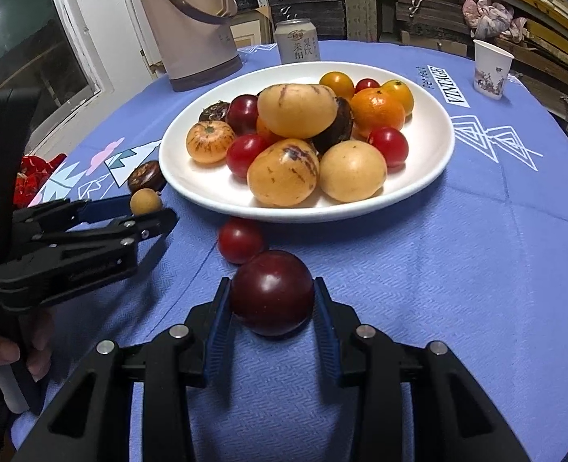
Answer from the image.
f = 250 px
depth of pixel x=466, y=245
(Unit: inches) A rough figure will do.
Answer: 5 in
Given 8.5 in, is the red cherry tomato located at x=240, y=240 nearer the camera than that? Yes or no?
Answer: yes
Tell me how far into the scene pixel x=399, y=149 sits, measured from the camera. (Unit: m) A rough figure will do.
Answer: 0.15 m
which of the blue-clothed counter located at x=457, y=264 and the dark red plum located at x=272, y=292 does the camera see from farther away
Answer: the blue-clothed counter
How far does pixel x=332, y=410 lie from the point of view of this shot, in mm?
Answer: 93 mm
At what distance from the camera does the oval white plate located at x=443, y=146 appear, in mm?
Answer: 142 mm
